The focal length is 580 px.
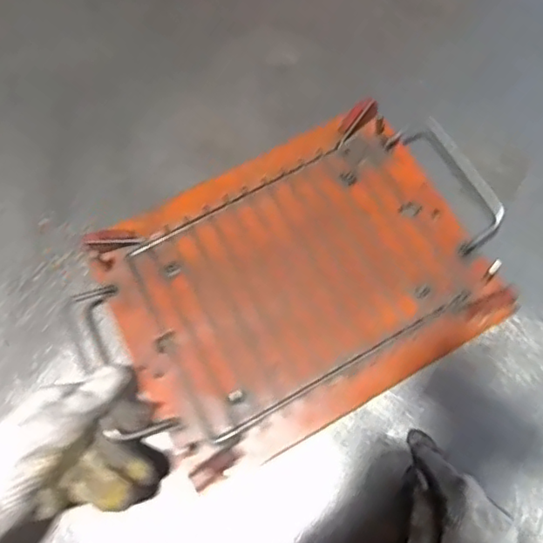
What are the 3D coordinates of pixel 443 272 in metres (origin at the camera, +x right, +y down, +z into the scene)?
(0.150, 0.001, 0.497)

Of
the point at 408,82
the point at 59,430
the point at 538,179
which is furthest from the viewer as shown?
the point at 408,82

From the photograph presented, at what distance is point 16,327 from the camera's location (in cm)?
53.6

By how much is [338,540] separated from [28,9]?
0.617 meters

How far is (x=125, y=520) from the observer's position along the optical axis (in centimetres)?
48.2

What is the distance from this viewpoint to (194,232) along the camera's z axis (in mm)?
538

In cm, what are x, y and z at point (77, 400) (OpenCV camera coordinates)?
(-13.8, 9.1, 44.1)

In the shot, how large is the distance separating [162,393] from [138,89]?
310 mm

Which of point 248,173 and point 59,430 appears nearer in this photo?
point 59,430

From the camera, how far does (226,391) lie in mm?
490

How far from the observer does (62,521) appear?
0.481m

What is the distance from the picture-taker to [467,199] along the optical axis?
20.72 inches

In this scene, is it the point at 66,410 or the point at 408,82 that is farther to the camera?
the point at 408,82

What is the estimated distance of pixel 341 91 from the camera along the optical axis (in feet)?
1.986

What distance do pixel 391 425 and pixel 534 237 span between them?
0.714 ft

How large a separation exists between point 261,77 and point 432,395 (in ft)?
1.180

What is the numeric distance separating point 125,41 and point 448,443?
513mm

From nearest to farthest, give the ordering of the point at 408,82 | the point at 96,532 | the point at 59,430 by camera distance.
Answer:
the point at 59,430
the point at 96,532
the point at 408,82

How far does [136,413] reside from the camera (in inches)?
18.64

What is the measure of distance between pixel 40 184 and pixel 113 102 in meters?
0.108

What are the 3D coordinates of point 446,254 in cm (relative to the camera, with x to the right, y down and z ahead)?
(15.6, -1.6, 50.4)

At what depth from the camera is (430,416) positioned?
18.82 inches

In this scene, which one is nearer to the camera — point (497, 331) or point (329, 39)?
point (497, 331)
